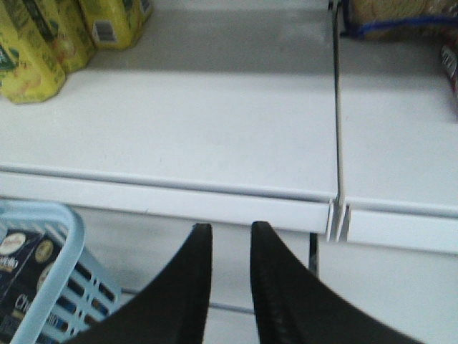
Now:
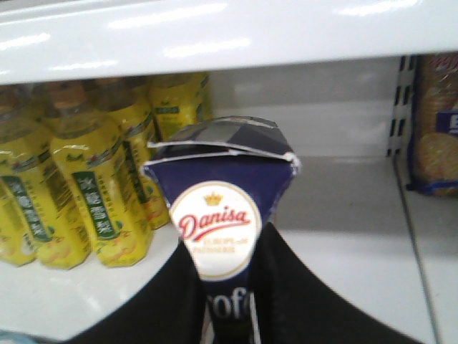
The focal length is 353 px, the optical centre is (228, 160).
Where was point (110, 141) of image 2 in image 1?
out of view
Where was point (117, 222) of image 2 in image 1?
[10, 50]
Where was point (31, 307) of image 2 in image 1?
out of view
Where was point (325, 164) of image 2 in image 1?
[264, 17]
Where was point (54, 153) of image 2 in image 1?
out of view
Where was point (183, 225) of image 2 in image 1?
moved
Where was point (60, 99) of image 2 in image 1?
out of view
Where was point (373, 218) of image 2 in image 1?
[301, 61]
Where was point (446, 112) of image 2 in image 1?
out of view
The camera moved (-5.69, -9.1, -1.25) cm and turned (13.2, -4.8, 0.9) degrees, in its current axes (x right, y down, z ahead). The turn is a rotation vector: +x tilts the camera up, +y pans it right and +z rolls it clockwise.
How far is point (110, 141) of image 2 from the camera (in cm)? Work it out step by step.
In image 1: out of view, so can't triangulate
Estimated depth ~ 36.2 cm
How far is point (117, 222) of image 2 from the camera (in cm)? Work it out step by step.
In image 1: (10, 50)
Lens distortion: small
Corrected for the turn = (10, 50) rotated by (-13.2, 4.8, -0.9) degrees = (56, 140)
Parallax in y = 140 - 222 = -82 px
Pixels from centre = 140 - 160 = -20 px
Depth = (focal length * move down - pixels from centre * move ahead) / parallax = (353 * (-9.1) - (-20) * (-1.25)) / (-82) = (-3212.3 - 25) / (-82) = -3237.3 / (-82) = 39.5 cm
